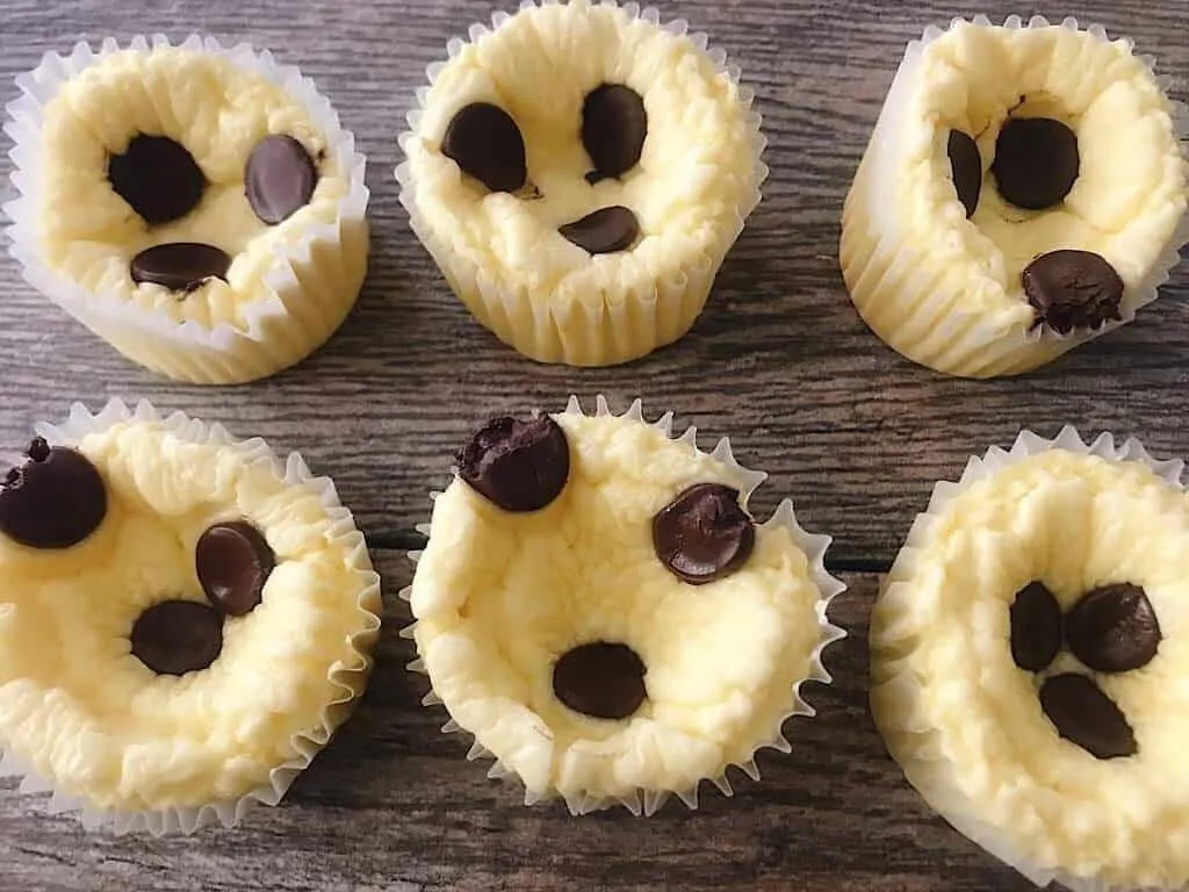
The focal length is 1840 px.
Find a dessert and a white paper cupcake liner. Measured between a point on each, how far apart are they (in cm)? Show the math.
Dessert: at (614, 608), depth ≈ 28.1 cm
White paper cupcake liner: at (795, 702), depth ≈ 27.1 cm
Gap across the image ≈ 3.0 cm
Depth gap = 28.1 − 27.1 = 1.0 cm
Straight-line distance = √(gap across the image² + depth gap²) = √(3.0² + 1.0²) = 3.2 cm
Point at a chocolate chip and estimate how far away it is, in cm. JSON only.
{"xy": [517, 462], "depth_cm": 27.0}
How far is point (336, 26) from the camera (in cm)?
33.4
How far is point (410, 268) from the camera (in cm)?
32.1
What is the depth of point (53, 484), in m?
0.28
